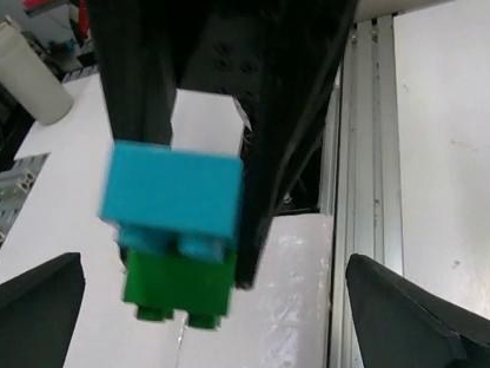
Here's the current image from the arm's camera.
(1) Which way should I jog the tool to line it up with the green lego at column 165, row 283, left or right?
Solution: left
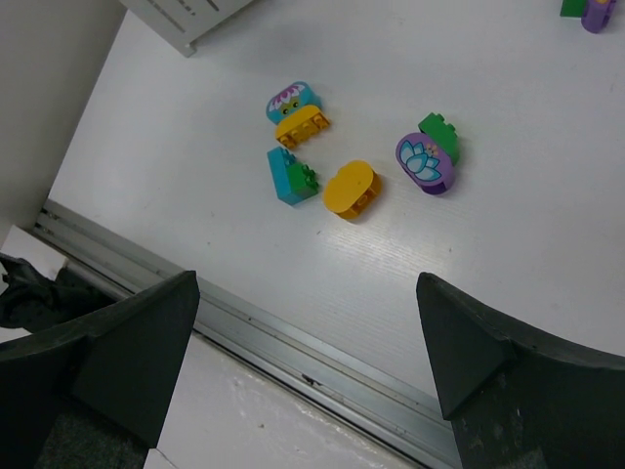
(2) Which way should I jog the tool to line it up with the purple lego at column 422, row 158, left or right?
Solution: right
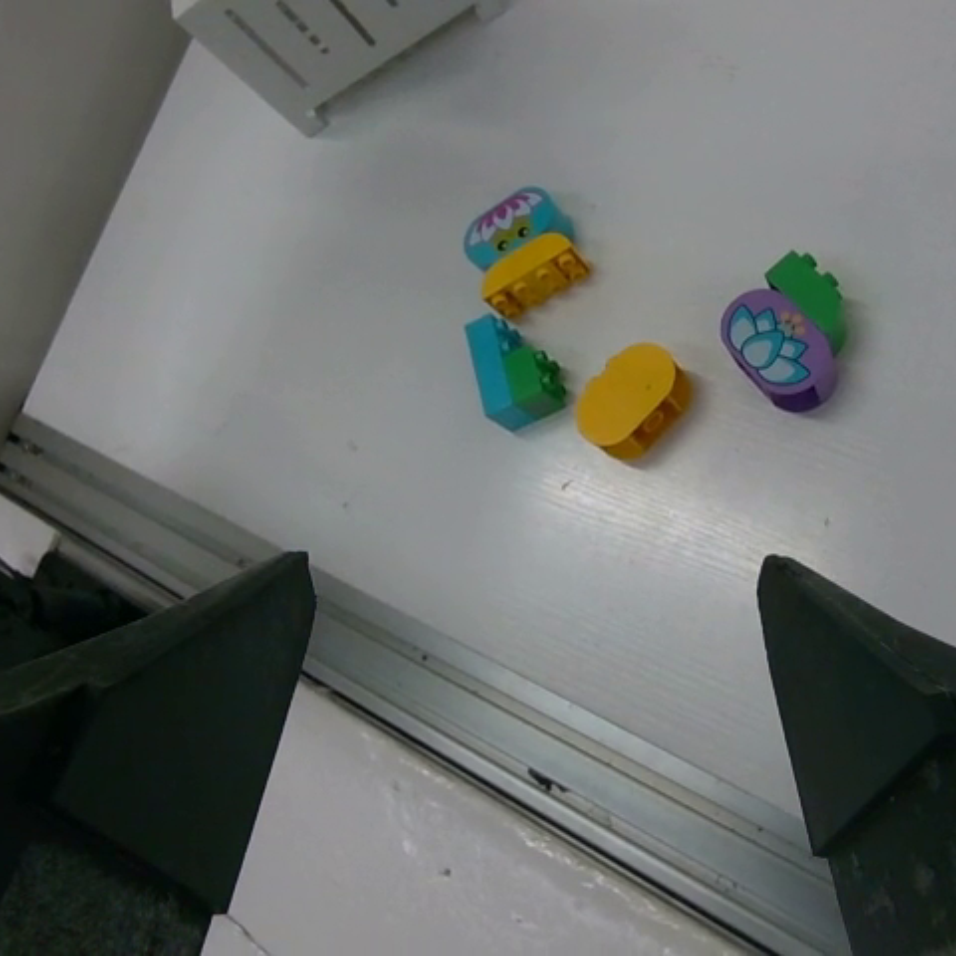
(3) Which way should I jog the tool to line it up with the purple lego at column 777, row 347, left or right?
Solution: right
